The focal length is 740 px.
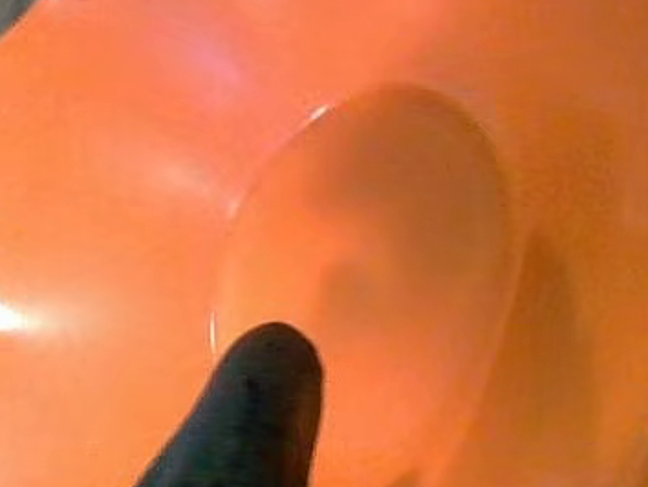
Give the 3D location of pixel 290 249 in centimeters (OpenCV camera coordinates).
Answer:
(-0.8, 0.2, 17.4)

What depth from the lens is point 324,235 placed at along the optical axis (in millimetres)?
166

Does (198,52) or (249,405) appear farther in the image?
(198,52)

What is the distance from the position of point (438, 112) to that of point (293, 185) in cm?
4.4

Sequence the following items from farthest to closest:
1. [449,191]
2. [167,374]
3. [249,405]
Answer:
[167,374] → [449,191] → [249,405]

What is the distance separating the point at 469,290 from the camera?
134mm

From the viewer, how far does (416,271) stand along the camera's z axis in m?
0.145

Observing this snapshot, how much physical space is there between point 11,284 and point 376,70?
107 mm

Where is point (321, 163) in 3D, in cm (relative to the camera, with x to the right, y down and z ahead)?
(0.0, -1.8, 17.0)

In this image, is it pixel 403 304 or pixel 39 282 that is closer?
pixel 403 304

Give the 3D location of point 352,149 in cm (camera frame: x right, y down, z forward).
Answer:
(0.6, -2.1, 16.4)

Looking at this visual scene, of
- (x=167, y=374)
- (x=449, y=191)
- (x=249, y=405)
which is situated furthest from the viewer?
(x=167, y=374)

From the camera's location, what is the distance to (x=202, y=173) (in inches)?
7.58

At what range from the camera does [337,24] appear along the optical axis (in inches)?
6.22

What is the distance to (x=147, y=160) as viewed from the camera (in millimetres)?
194

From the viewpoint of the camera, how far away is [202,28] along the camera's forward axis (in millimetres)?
179

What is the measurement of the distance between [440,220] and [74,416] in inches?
4.25

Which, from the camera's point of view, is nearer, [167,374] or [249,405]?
[249,405]

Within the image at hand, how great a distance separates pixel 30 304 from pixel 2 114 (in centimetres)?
4.8

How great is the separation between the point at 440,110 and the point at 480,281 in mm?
36

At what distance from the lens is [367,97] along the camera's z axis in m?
0.163

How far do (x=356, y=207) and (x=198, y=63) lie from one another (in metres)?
0.056

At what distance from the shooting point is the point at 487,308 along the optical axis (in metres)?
0.129
